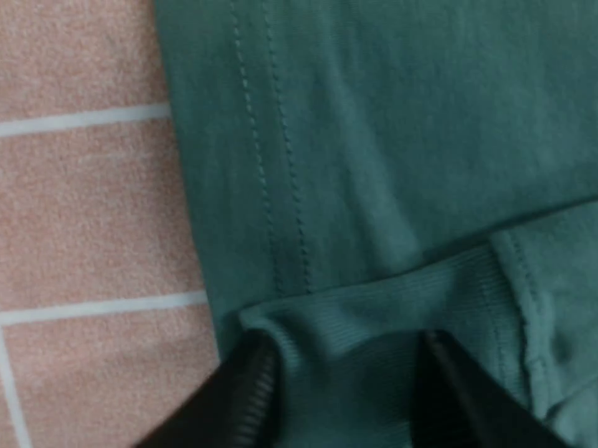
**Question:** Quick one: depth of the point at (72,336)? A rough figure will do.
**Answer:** 13 cm

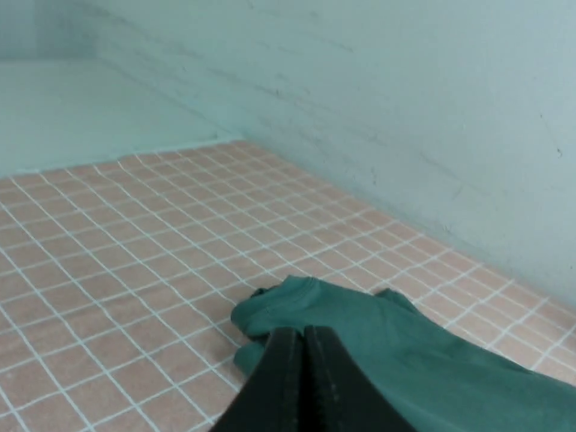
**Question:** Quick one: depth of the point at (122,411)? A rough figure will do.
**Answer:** 43 cm

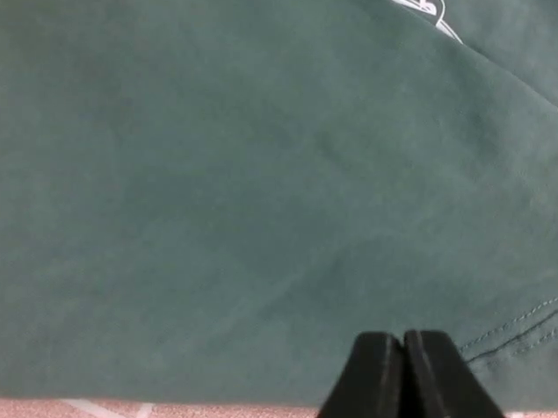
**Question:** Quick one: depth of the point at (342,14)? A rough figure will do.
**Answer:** 26 cm

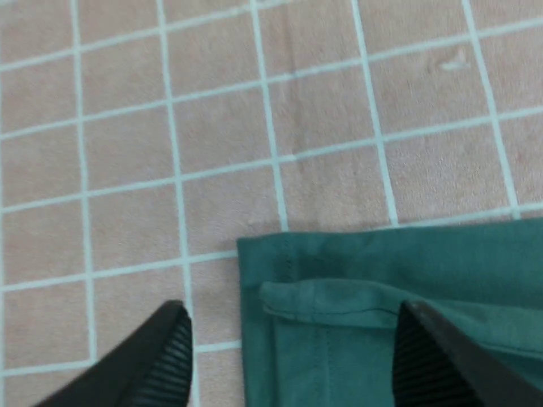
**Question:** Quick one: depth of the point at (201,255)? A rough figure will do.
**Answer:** 23 cm

